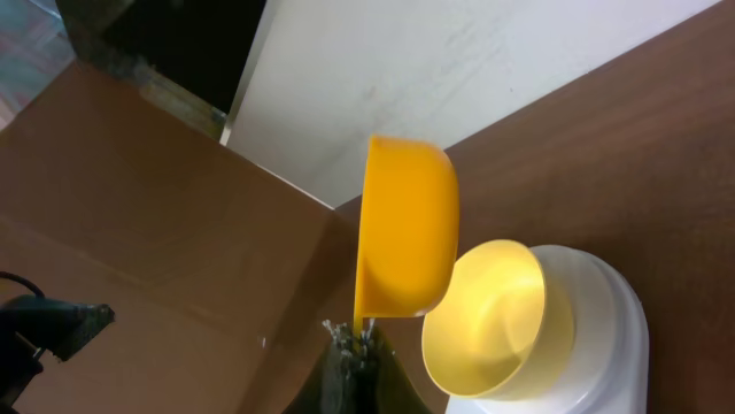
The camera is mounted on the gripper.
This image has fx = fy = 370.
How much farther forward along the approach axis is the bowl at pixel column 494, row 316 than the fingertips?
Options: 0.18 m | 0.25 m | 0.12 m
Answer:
0.18 m
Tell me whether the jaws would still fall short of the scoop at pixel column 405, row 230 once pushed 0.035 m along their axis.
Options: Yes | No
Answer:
No
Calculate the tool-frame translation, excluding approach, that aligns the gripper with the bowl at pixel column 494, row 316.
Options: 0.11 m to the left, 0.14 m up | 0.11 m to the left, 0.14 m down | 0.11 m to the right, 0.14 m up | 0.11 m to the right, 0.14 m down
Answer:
0.11 m to the right, 0.14 m down
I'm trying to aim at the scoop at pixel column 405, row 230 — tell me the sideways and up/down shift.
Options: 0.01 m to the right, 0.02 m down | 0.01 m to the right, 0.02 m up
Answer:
0.01 m to the right, 0.02 m up
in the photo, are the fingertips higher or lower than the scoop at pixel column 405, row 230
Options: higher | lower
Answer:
lower
